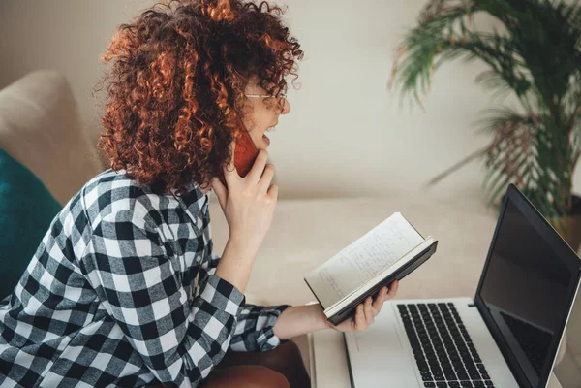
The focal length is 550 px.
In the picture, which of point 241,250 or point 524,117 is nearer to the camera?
point 241,250

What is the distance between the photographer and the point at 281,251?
1.67 meters

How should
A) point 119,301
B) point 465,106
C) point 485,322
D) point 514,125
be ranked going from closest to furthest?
point 119,301 → point 485,322 → point 514,125 → point 465,106

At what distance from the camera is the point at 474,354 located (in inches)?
37.8

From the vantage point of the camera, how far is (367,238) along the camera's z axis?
1048 mm

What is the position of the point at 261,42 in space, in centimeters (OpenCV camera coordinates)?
(-5, -24, 88)

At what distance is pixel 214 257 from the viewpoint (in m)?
1.17

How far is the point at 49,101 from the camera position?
1508mm

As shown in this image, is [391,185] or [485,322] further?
[391,185]

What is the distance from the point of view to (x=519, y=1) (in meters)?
1.65

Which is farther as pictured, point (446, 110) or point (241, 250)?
point (446, 110)

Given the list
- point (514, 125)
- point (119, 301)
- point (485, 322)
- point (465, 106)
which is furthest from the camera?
point (465, 106)

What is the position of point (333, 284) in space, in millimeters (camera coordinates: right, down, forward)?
(82, 172, 1045)

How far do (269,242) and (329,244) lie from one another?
189mm

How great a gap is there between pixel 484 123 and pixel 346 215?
29.9 inches

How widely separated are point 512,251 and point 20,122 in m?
1.12

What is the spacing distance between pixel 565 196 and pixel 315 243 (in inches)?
33.1

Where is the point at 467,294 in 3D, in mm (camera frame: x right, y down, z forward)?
(467, 265, 1450)

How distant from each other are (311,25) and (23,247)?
1.36 meters

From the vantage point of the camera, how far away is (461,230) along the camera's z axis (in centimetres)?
178

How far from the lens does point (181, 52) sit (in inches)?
32.6

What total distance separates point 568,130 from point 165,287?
150 cm

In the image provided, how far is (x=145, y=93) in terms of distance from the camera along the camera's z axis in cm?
84
